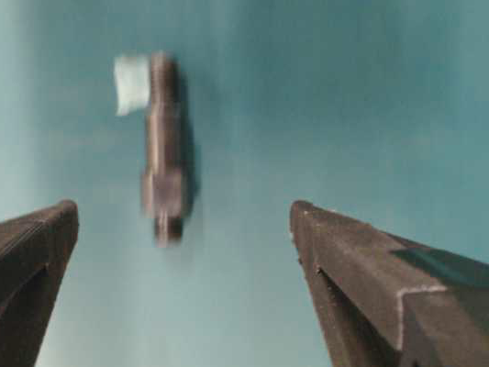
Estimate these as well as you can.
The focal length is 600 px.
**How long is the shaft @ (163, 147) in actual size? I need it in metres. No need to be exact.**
I make the shaft @ (163, 147) about 0.07 metres.

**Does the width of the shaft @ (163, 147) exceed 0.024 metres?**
No.

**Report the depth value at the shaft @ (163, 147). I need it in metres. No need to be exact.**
It's 0.22 metres away.

